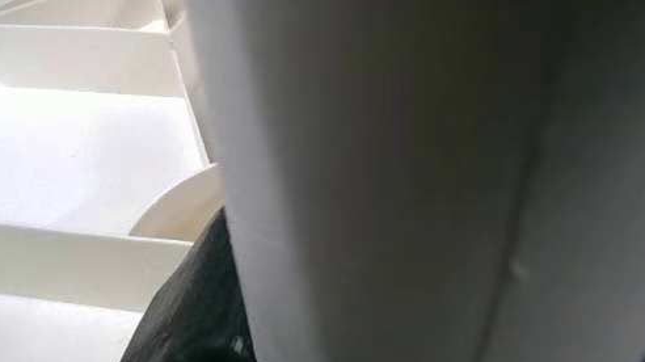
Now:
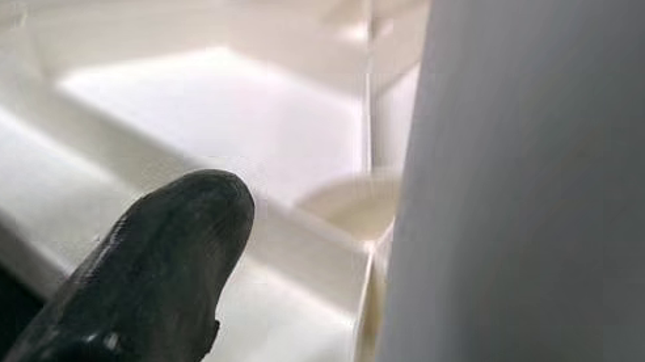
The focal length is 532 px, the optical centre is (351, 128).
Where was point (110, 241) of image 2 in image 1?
on the gripper
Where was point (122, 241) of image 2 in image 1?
on the gripper
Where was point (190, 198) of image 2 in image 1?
on the gripper
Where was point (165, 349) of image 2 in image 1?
on the gripper
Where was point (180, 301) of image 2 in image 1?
on the gripper
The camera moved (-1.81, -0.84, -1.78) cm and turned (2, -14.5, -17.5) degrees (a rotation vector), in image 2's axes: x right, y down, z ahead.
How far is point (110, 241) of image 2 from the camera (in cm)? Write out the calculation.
Same point in image 1: it moves with the camera, so can't triangulate
Depth ≈ 7.0 cm
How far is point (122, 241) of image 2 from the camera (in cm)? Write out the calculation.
Same point in image 1: it moves with the camera, so can't triangulate
Depth ≈ 7.0 cm
